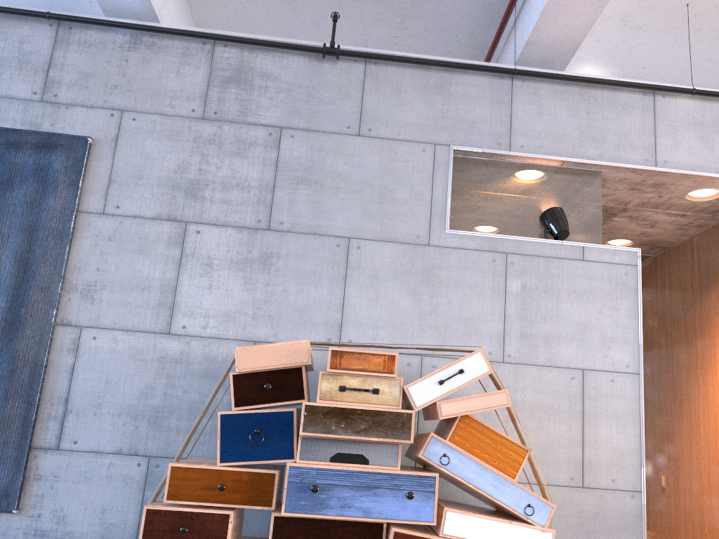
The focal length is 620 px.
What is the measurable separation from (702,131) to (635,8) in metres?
1.04

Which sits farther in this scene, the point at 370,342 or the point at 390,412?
the point at 370,342

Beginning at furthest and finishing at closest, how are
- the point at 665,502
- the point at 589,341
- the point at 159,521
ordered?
the point at 665,502
the point at 589,341
the point at 159,521

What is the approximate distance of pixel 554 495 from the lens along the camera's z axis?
364cm

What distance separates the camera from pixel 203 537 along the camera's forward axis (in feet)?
9.20

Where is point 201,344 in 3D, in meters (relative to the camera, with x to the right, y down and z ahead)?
(-1.08, 0.36, 3.66)

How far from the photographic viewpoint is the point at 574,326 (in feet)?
12.7

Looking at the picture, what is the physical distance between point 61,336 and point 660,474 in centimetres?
499

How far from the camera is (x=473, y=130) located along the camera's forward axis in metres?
4.12

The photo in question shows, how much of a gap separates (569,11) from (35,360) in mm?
3779

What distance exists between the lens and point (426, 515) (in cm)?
285

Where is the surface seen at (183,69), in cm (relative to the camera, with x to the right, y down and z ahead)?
(-132, -139, 404)

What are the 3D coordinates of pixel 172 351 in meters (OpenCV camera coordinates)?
(-1.25, 0.40, 3.64)

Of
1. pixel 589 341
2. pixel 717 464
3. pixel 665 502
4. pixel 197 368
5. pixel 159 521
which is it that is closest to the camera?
pixel 159 521

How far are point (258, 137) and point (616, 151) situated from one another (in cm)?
237

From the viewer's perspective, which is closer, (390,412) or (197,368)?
(390,412)

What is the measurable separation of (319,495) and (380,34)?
369cm

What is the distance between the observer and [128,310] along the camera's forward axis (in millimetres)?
3668

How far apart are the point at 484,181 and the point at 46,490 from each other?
320cm

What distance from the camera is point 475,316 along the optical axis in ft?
12.6

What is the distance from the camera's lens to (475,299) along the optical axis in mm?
3863

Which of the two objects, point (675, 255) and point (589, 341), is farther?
point (675, 255)

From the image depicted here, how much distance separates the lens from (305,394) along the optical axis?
2.99 meters
